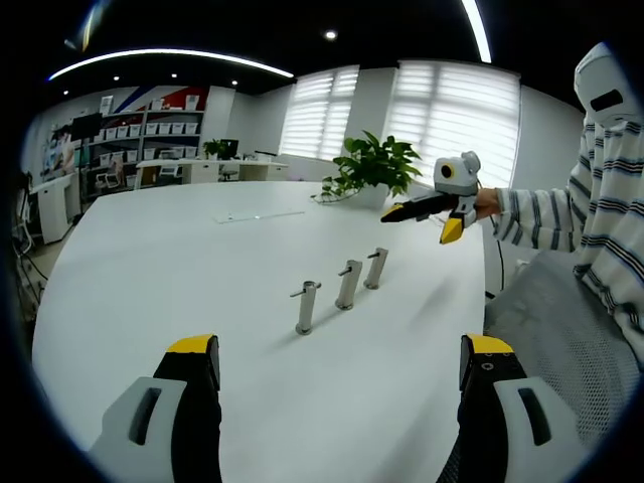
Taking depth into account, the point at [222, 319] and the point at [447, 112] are 286 cm apart.
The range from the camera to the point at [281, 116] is 392 cm.
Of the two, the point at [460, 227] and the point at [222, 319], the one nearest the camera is the point at [222, 319].
